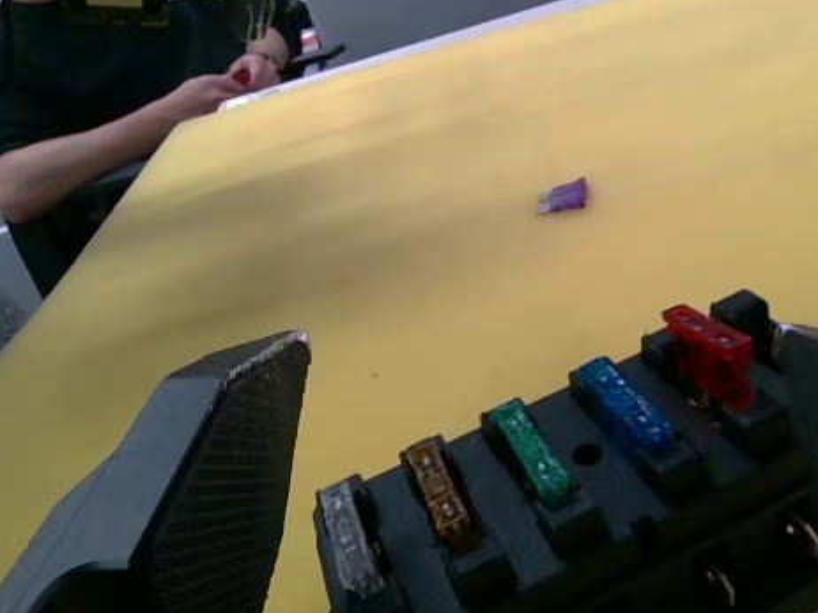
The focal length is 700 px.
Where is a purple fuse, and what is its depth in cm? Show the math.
Pixel: (565, 197)
Edge pixels: (539, 199), (586, 192)
Apparent span = sqrt((586 - 539)**2 + (199 - 192)**2) = 48 px
Physical span ~ 1.7 cm
Distance from the camera = focal length * physical span / apparent span = 700 * 1.7 / 48 = 24.8 cm
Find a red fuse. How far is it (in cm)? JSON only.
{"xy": [716, 355], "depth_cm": 11.5}
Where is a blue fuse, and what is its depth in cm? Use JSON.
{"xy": [625, 413], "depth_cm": 11.5}
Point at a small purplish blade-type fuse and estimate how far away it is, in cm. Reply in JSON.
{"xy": [358, 569], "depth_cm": 9.7}
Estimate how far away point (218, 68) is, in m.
1.128
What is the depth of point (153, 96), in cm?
110.5
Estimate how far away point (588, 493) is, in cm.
10.7
